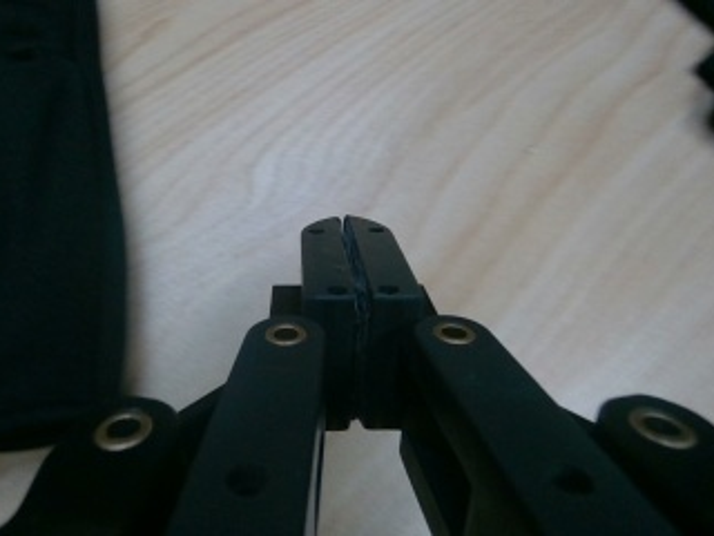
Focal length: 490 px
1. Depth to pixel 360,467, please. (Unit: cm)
12.2 centimetres.
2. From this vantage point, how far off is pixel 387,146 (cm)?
16.3 centimetres.
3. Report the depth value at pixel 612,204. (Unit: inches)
6.6 inches.
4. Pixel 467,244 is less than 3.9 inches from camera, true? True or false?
False.
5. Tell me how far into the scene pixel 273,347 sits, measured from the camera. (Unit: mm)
73 millimetres.
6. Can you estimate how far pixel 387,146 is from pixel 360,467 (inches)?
3.9 inches.
